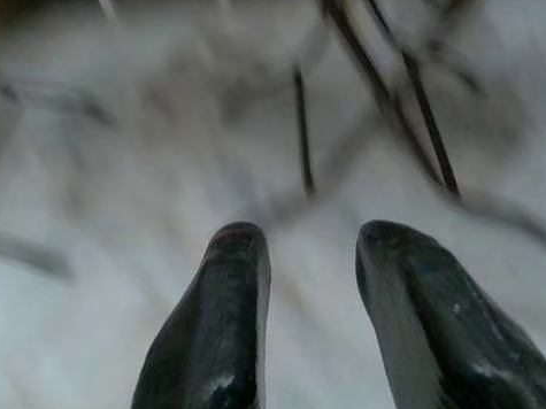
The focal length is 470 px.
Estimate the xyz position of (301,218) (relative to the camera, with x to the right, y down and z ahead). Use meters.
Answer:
(0.058, 0.030, 0.967)

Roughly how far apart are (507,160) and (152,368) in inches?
42.99

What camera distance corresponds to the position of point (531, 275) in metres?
0.88

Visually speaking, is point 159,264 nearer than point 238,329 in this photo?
No

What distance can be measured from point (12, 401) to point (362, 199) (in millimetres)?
774

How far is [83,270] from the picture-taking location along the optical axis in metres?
0.95

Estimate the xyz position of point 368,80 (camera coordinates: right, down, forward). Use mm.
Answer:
(130, -169, 635)

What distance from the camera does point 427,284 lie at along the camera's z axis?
0.07 m

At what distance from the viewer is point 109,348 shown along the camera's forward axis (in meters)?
0.85

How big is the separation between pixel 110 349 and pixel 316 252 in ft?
1.41

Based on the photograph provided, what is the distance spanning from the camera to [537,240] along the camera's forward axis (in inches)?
35.68

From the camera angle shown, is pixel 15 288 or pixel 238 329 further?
pixel 15 288

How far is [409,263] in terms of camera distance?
2.89 inches

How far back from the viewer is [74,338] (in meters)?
0.87

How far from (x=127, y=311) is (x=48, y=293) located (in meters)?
0.18

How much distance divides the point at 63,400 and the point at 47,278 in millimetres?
252

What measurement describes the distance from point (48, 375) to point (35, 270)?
0.23m

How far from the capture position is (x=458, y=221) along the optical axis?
936mm

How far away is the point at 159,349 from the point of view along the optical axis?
63 mm

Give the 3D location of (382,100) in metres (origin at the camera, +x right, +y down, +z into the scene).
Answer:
(0.153, -0.146, 0.654)
